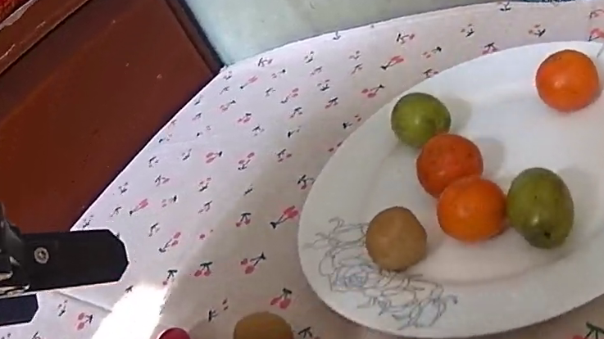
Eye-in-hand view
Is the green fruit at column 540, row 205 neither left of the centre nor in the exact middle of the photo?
Yes.
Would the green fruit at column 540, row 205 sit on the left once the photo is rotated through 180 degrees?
Yes.
